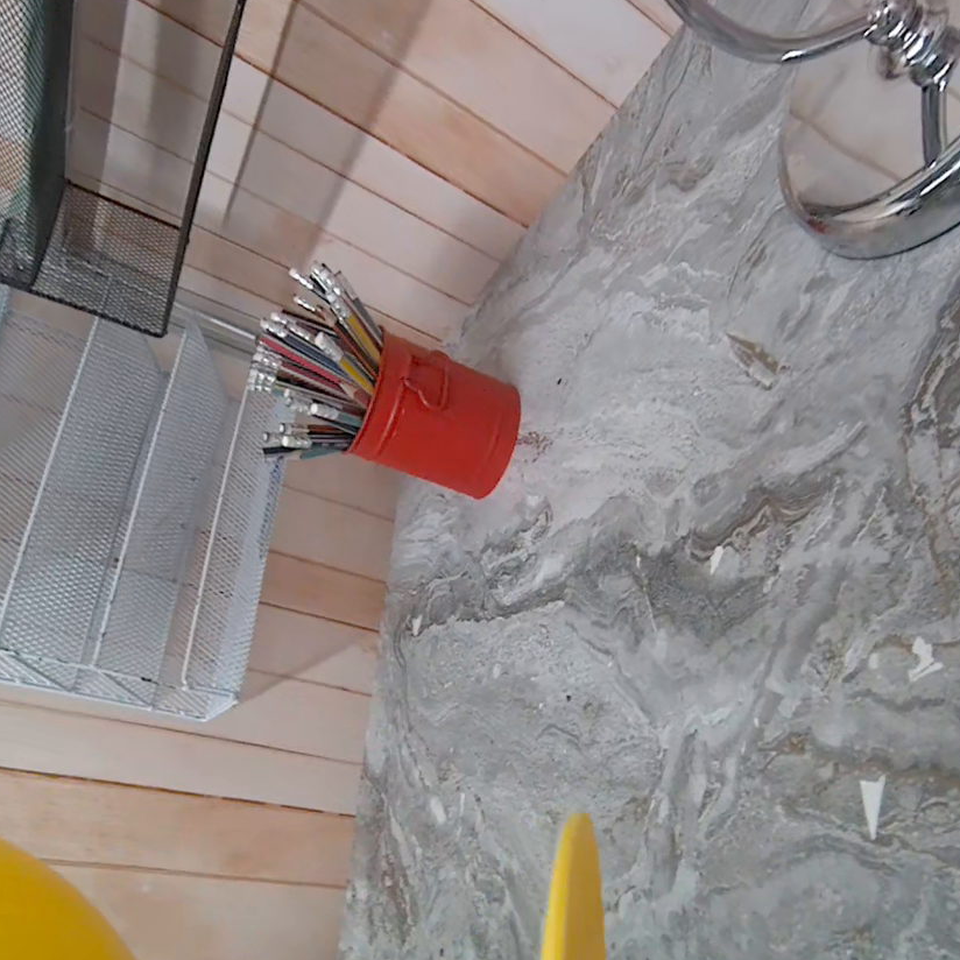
**Question:** Could you tell me the width of the red pencil cup at 442,411?
**Answer:** Something like 0.110 m.

**Question:** Not the pixel distance, the real one: how far is the red pencil cup at 442,411 from the rack at 46,499?
**Answer:** About 0.335 m, straight-line.

